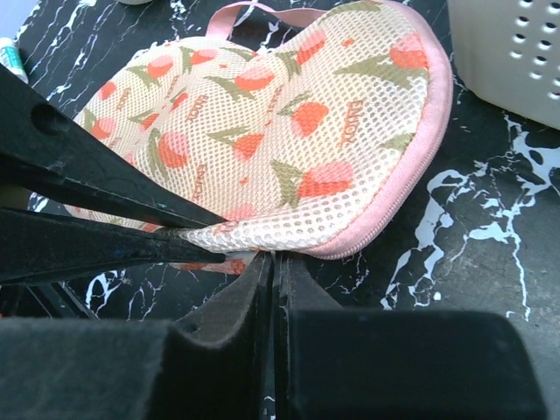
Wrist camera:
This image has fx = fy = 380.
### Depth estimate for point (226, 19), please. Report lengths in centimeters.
Depth: 33.2 cm.

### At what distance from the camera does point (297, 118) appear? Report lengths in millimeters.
Depth: 185 mm.

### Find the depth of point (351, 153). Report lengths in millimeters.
Approximately 152 mm.

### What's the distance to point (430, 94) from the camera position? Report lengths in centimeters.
Point (430, 94) sits about 14.5 cm away.

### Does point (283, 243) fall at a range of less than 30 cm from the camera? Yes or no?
Yes.

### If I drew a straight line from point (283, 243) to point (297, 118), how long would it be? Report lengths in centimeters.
7.8 cm or so.

